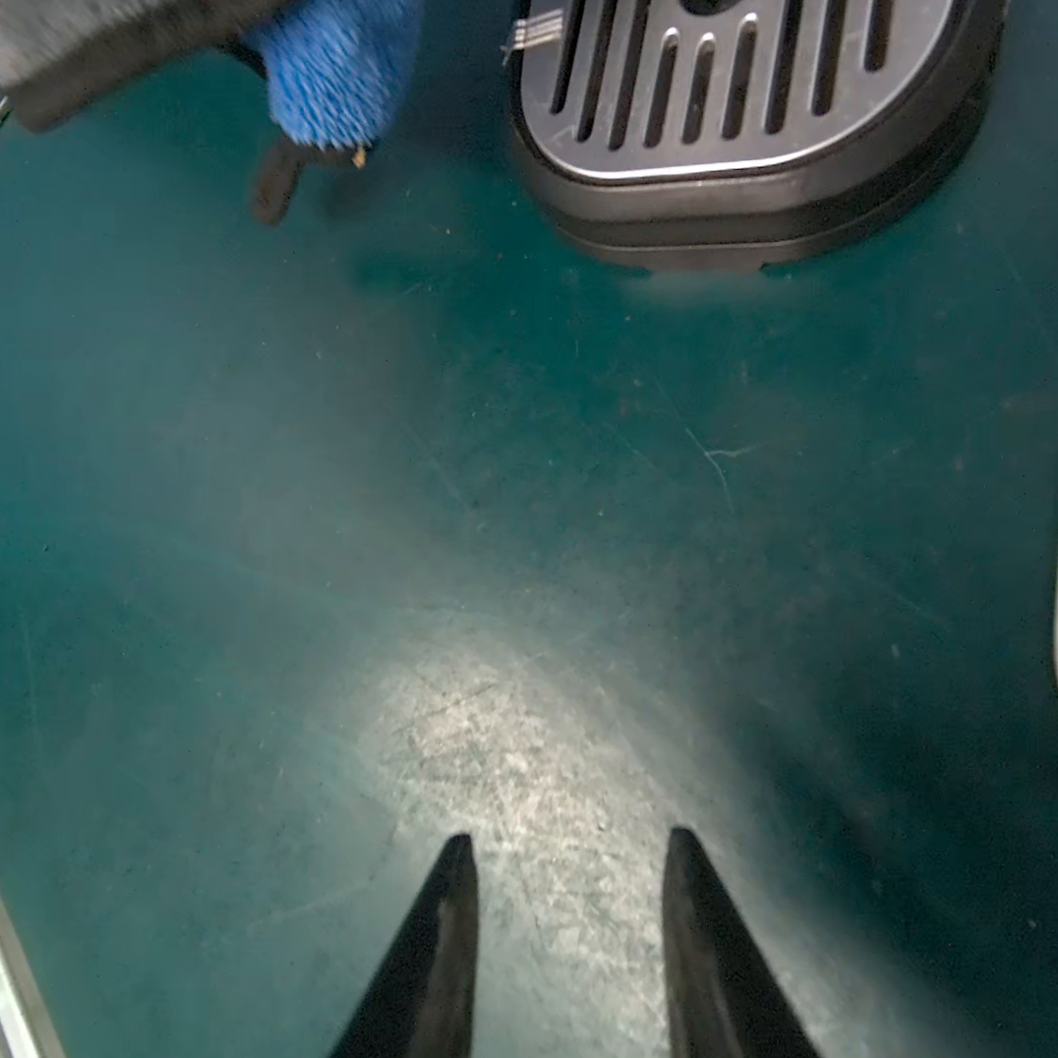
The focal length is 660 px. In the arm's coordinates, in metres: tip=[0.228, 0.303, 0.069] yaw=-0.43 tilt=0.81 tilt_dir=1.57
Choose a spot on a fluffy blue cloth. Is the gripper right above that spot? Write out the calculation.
Fluffy blue cloth: pixel (335, 46)
Where the gripper would land: (659, 833)
Offset right in the picture ≈ -0.049 m
Offset up in the picture ≈ 0.155 m
Picture right, in the arm's axes = (cos(yaw), sin(yaw)) = (cos(-0.43), sin(-0.43)) = (0.909, -0.417)
Picture up, in the arm's axes = (-sin(yaw), cos(yaw)) = (0.417, 0.909)
Move = offset right × picture right + offset up × picture up = -0.049 × (0.909, -0.417) + 0.155 × (0.417, 0.909) = (0.020, 0.161) m
Target = tip + move = (0.228, 0.303) + (0.020, 0.161) = (0.248, 0.464) m
Length of the move = √(0.020² + 0.161²) = 0.162 m
Lined up (within 0.02 m)? 0.162 ≥ 0.02, so no
